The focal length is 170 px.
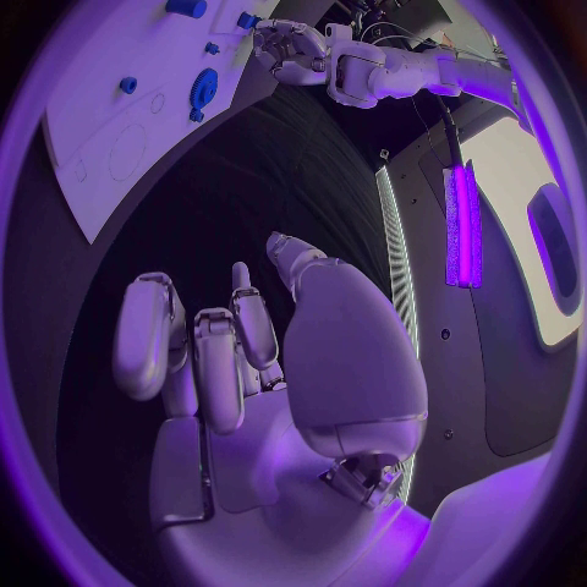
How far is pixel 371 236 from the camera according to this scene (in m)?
1.662

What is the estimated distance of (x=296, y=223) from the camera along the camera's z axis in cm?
97.8

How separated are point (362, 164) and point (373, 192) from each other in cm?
40.7

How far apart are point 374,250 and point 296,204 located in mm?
1099

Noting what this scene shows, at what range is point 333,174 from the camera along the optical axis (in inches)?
55.42

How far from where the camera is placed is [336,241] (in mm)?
1217

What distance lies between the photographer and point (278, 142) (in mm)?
1022

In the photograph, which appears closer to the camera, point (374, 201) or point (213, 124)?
point (213, 124)

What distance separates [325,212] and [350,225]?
34.2 cm

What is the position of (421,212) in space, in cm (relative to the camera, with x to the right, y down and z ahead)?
(163.5, -80.2, 158.7)

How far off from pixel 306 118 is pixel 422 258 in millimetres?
1759

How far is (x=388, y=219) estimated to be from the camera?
2045 mm

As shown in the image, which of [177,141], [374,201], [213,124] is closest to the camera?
[177,141]

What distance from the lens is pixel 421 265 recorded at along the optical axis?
1.478 meters

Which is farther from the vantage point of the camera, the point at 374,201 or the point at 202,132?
the point at 374,201

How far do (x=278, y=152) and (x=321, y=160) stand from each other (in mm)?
530

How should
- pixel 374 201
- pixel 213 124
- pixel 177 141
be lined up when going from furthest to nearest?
pixel 374 201 > pixel 213 124 > pixel 177 141

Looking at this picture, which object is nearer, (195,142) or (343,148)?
(195,142)

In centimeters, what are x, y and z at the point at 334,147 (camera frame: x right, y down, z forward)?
(51.2, -135.0, 160.0)

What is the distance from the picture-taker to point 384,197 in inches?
86.24

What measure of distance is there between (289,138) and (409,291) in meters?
1.701

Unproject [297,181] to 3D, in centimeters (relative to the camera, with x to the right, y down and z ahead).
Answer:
(5.2, -62.1, 105.9)

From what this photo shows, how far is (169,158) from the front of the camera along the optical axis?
220 mm
